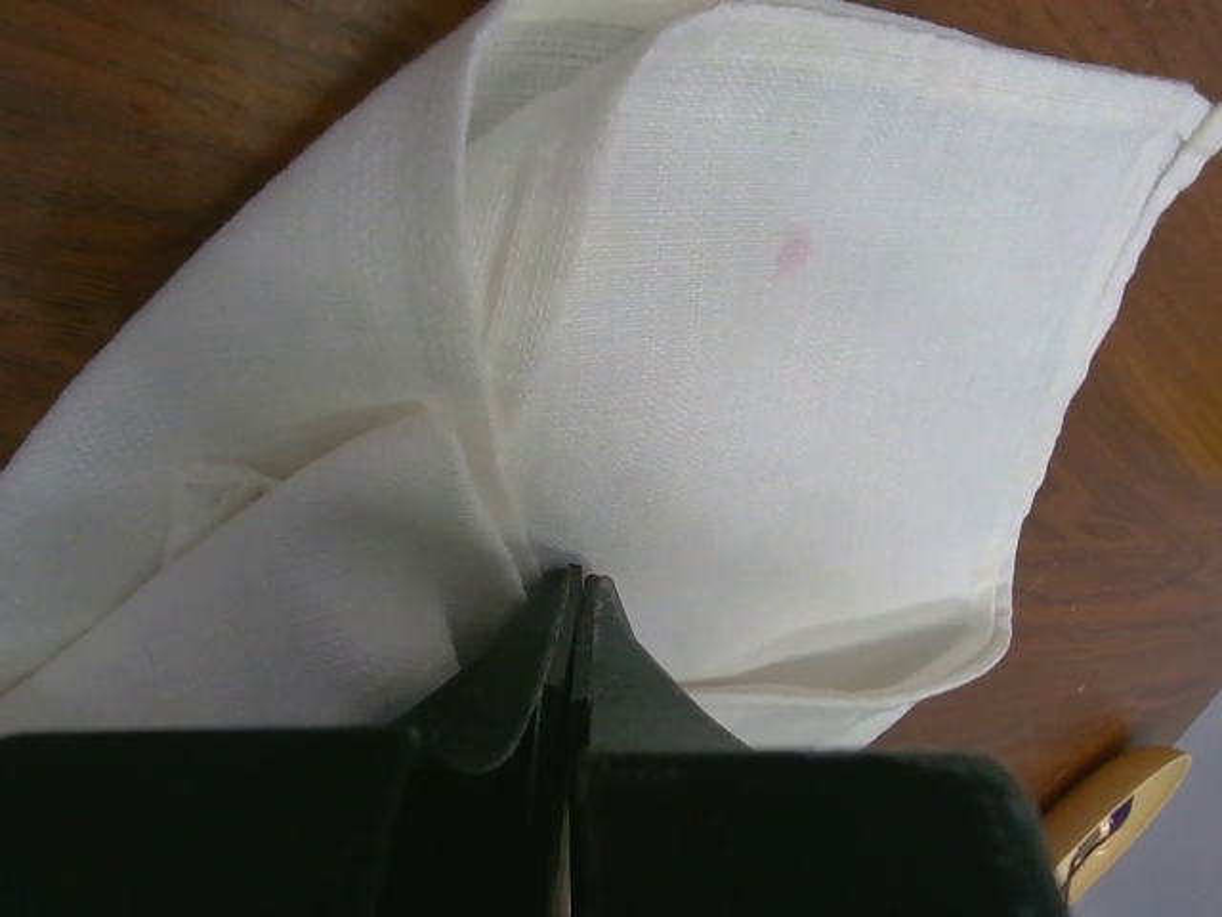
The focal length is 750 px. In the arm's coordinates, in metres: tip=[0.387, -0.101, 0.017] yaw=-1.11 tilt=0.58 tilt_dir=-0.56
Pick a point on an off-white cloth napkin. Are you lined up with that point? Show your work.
Off-white cloth napkin: at (711, 304)
Going straight down, the gripper lands at: (576, 580)
Gap right in the image ≈ 0.028 m
Gap up in the image ≈ 0.053 m
Image right, in the arm's axes = (cos(yaw), sin(yaw)) = (cos(-1.11), sin(-1.11)) = (0.445, -0.896)
Image up, in the arm's axes = (-sin(yaw), cos(yaw)) = (0.896, 0.445)
Move = gap right · image right + gap up · image up = 0.028 · (0.445, -0.896) + 0.053 · (0.896, 0.445) = (0.060, -0.002) m
Goal = tip + move = (0.387, -0.101) + (0.060, -0.002) = (0.447, -0.103) m
Distance to move = √(0.060² + (-0.002)²) = 0.060 m
Lined up (within 0.02 m)? 0.060 ≥ 0.02, so no
